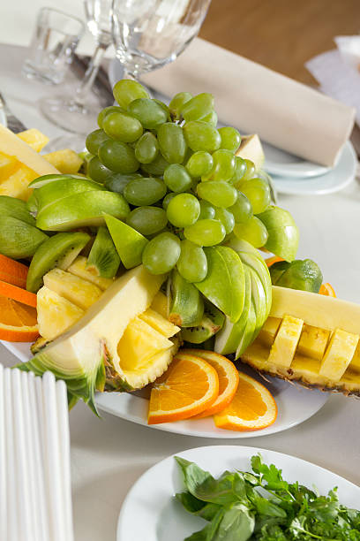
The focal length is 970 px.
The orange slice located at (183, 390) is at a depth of 77.0 centimetres.
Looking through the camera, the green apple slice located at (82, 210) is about 77.3 centimetres away.
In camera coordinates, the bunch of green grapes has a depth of 78.3 centimetres.
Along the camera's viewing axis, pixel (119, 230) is 76.4 centimetres out.
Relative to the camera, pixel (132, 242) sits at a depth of 77.1 centimetres.
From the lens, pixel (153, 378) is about 75.7 centimetres away.
